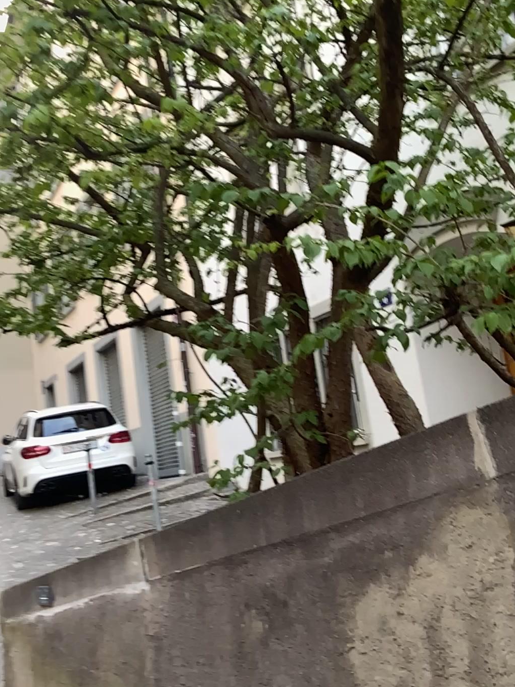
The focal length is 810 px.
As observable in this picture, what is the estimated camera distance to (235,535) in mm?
2381

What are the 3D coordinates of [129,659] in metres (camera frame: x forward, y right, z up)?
(2.85, -0.44, -1.09)

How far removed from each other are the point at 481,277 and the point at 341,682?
41.2 inches

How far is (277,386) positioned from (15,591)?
2.03 metres

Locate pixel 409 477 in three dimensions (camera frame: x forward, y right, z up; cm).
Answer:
(184, 34, -30)

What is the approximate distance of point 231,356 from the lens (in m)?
2.41

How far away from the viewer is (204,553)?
98.5 inches

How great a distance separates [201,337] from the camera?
2444 millimetres

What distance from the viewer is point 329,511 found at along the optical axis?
2.06 m

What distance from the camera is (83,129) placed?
254 centimetres

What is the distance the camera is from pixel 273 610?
87.9 inches

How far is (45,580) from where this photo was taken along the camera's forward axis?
346cm

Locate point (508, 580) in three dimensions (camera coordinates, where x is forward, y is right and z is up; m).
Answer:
(1.62, 0.49, -0.47)

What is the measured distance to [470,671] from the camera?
66.5 inches

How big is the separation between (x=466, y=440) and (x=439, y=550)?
0.83 feet
